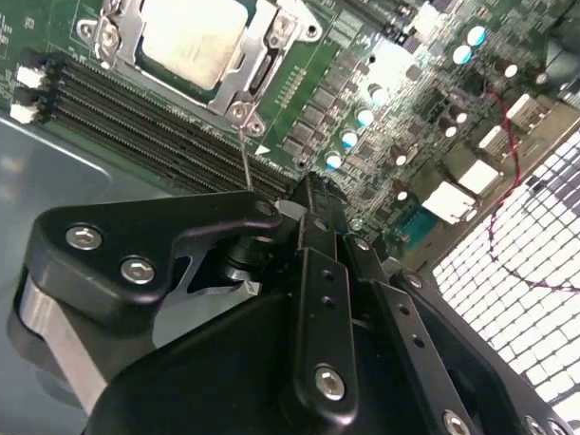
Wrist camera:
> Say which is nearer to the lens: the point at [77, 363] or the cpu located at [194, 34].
The point at [77, 363] is the nearer one.
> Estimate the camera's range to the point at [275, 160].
21.3 cm or so.
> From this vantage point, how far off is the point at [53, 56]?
Approximately 18.0 cm.
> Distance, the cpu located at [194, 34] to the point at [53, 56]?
Close to 7.0 cm.
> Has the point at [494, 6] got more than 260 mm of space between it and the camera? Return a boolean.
false
